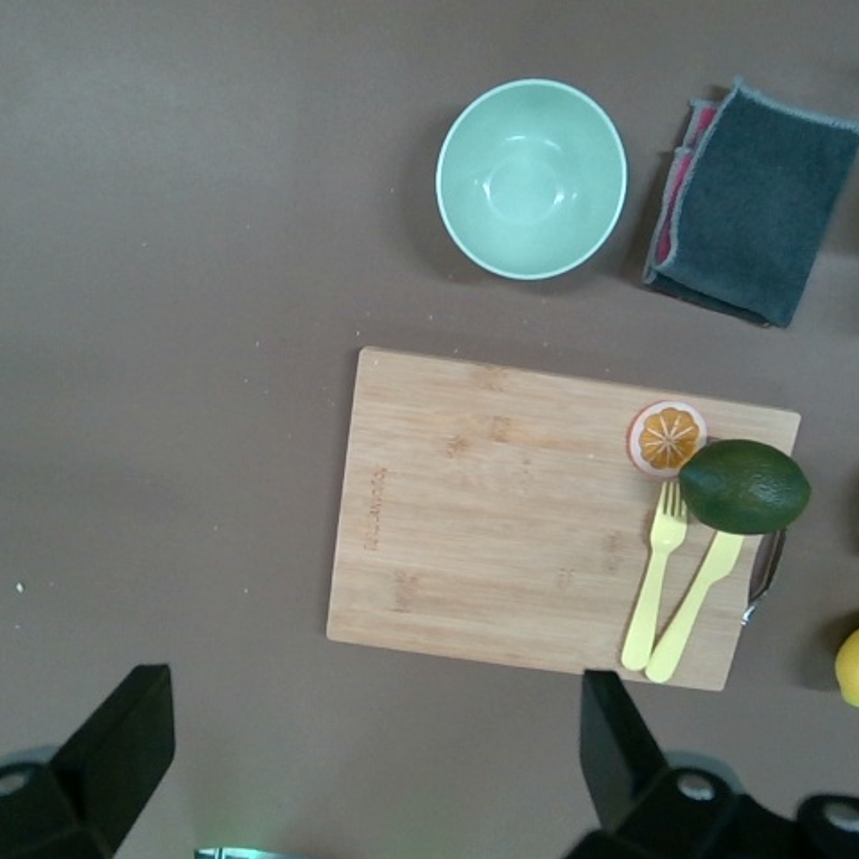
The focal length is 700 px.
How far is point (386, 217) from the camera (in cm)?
49.6
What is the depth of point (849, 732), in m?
0.586
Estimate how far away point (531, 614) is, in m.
0.553
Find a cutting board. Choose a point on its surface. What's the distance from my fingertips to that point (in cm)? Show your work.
Where the fingertips would meet: at (383, 686), depth ≈ 16.4 cm
Cutting board: at (499, 503), depth ≈ 53.1 cm
Ahead = object depth - fingertip depth = 53.1 - 16.4 = 36.7 cm
Right of the fingertips ≈ 6.4 cm
Down from the fingertips ≈ -0.7 cm
Distance = √(ahead² + right² + down²) = √(36.7² + 6.4² + (-0.7)²) = 37.3 cm
